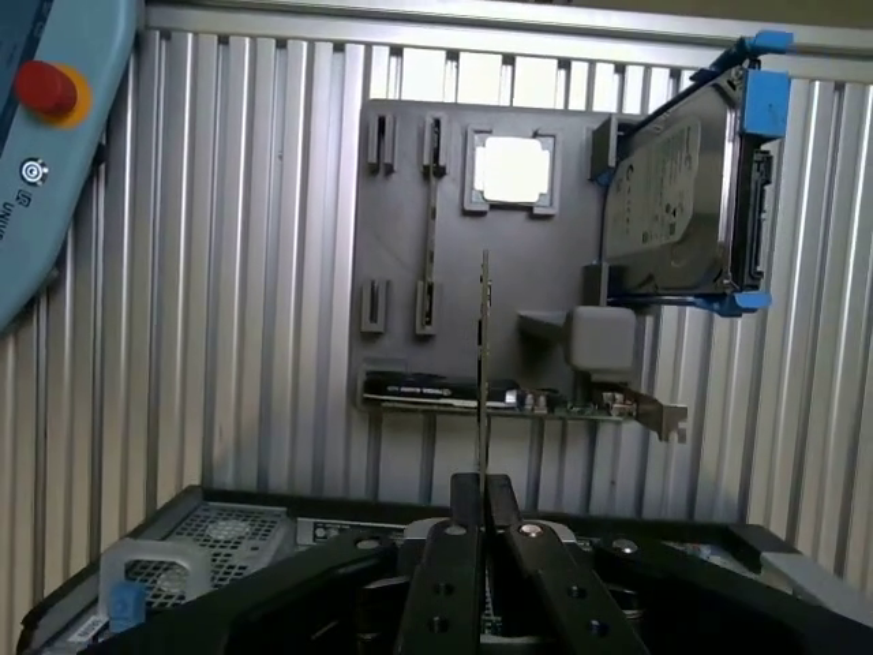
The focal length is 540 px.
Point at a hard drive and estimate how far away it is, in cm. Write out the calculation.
Location: (684, 210)
Edges: (687, 89), (687, 295)
Apparent size = 295 - 89 = 206 px
Physical size: about 10.4 cm
Depth = focal length * physical size / apparent size = 540 * 10.4 / 206 = 27.3 cm
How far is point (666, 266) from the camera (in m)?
0.280
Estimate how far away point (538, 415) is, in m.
0.309
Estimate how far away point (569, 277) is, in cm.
37.7
